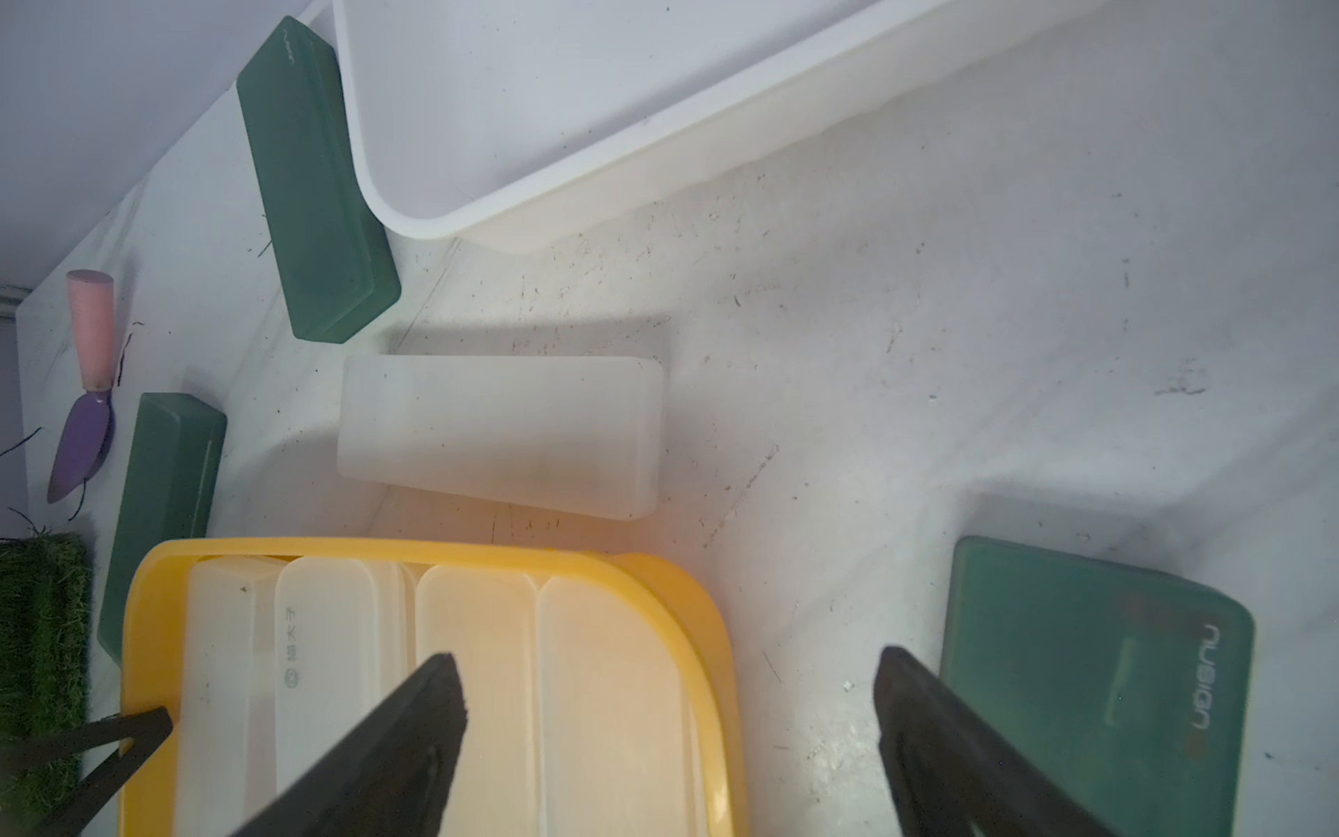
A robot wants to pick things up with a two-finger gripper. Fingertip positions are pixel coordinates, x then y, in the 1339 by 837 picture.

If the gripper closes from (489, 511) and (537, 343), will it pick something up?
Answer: Yes

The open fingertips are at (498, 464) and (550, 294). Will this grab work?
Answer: No

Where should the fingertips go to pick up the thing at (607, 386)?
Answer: [[490, 513], [500, 340]]

